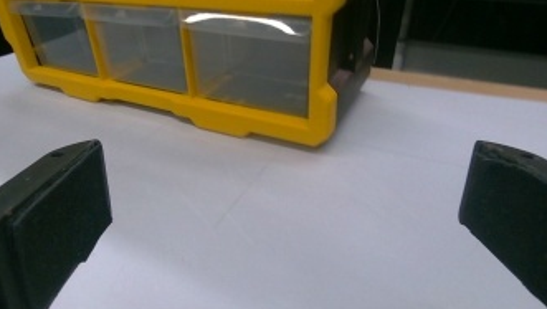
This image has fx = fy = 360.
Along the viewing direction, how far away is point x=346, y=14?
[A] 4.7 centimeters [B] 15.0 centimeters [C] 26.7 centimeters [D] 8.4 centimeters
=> C
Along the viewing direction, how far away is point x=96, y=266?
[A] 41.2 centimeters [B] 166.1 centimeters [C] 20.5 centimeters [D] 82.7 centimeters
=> C
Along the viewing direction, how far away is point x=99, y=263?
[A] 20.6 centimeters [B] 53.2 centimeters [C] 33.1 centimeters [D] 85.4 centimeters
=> A
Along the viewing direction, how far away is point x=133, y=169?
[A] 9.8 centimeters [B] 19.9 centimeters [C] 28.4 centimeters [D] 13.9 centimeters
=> C
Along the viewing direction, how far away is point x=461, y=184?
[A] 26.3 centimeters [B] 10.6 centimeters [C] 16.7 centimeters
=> A
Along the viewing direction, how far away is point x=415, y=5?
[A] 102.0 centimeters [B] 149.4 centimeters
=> B
